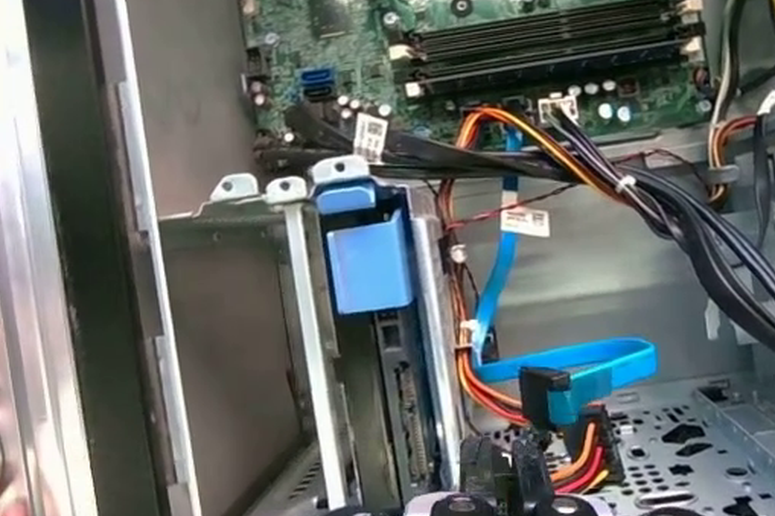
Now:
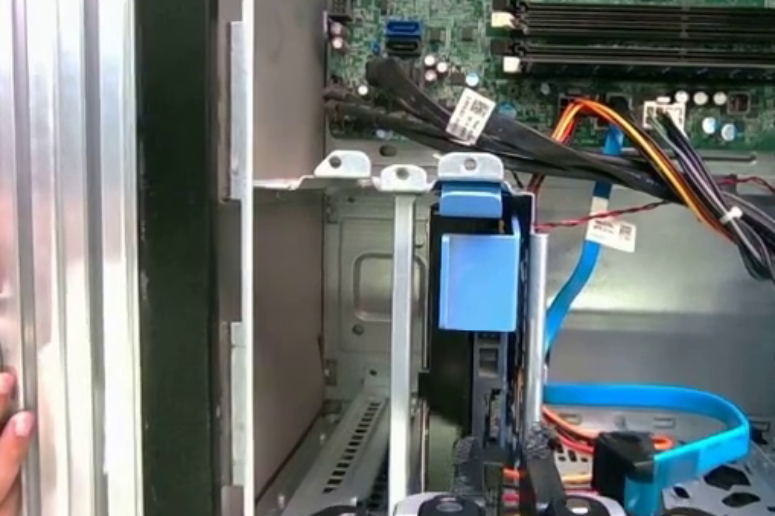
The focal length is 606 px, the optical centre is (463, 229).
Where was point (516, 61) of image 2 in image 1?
[416, 85]
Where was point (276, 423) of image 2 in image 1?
[243, 447]
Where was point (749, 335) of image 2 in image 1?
[692, 300]
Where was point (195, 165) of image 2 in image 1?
[102, 205]
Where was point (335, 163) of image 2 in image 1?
[228, 187]
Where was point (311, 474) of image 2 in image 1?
[280, 487]
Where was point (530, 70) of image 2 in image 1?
[434, 91]
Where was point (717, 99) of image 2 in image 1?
[607, 86]
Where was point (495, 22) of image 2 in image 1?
[393, 55]
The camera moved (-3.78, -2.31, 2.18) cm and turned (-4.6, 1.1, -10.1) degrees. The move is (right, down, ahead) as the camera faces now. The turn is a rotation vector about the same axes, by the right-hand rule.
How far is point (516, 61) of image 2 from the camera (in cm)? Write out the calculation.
Match in image 1: (416, 85)
Lens distortion: small
Corrected for the turn = (416, 85) rotated by (4.6, -1.1, 10.1) degrees = (434, 25)
Shift in x = 434 − 516 = -82 px
Pixels from centre = 434 − 463 = -29 px
Depth = (focal length × move right − pixels from centre × move ahead) ÷ shift = (606 × (-3.78) − (-29) × 2.18) ÷ (-82) = (-2290.68 − (-63.22)) ÷ (-82) = -2227.46 ÷ (-82) = 27.2 cm
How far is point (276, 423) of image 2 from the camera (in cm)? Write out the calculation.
Match in image 1: (243, 447)
Lens distortion: small
Corrected for the turn = (243, 447) rotated by (4.6, -1.1, 10.1) degrees = (205, 353)
Shift in x = 205 − 276 = -71 px
Pixels from centre = 205 − 463 = -258 px
Depth = (focal length × move right − pixels from centre × move ahead) ÷ shift = (606 × (-3.78) − (-258) × 2.18) ÷ (-71) = (-2290.68 − (-562.44)) ÷ (-71) = -1728.24 ÷ (-71) = 24.3 cm
